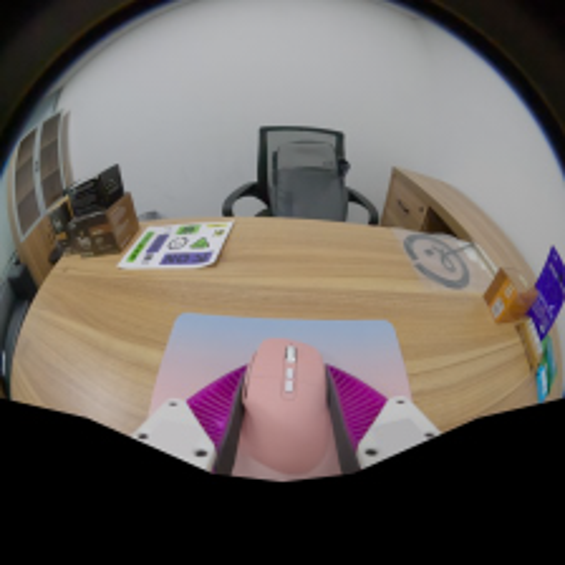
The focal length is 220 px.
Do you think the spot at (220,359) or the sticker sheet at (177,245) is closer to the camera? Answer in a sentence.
Of the spot at (220,359) and the sticker sheet at (177,245), the shallower in depth is the spot at (220,359).
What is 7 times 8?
56
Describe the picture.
A gripper is around a pink computer mouse on a mat on a wooden desk, with an office chair, boxes and a printed sheet beyond it.
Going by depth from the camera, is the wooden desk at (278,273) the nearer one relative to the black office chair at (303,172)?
yes
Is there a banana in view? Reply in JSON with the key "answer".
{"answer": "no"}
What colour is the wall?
White
